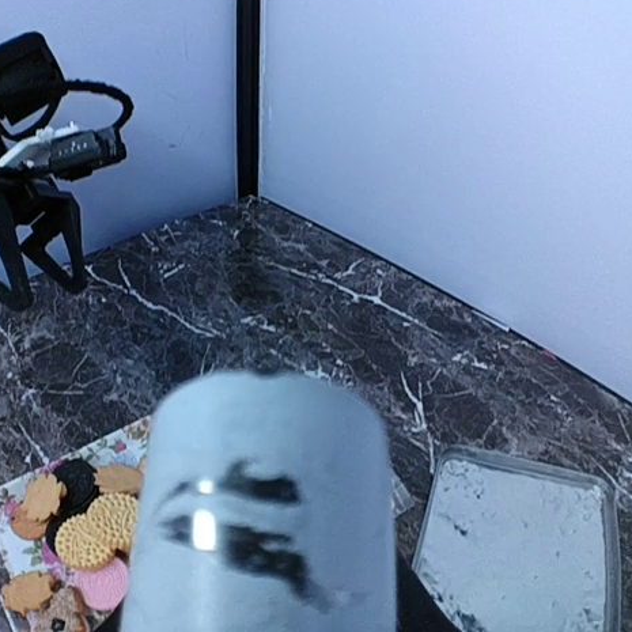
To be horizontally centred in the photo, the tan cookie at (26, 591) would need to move right.
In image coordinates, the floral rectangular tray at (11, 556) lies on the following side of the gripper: left.
